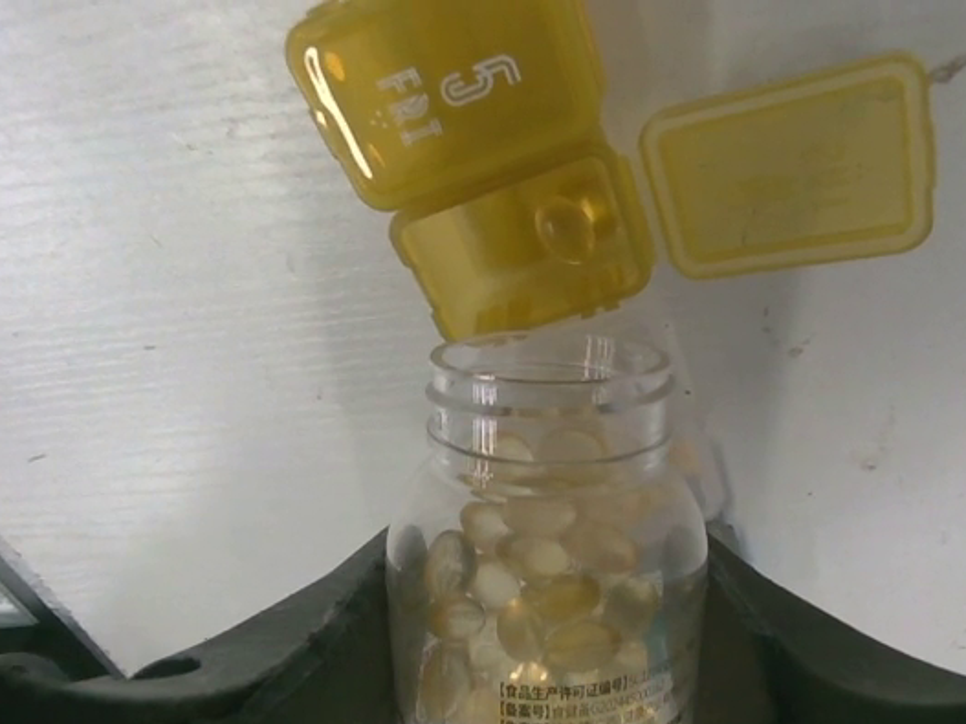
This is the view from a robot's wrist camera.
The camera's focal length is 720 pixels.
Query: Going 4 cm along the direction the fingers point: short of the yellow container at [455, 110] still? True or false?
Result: false
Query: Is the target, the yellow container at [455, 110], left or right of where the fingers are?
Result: To grasp the yellow container at [455, 110], the jaws have to slide left.
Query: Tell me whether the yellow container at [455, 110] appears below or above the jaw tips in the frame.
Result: In the frame, the yellow container at [455, 110] is above the jaw tips.
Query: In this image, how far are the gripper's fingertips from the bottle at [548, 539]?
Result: The Euclidean distance from the gripper fingertips to the bottle at [548, 539] is 0.056 m.
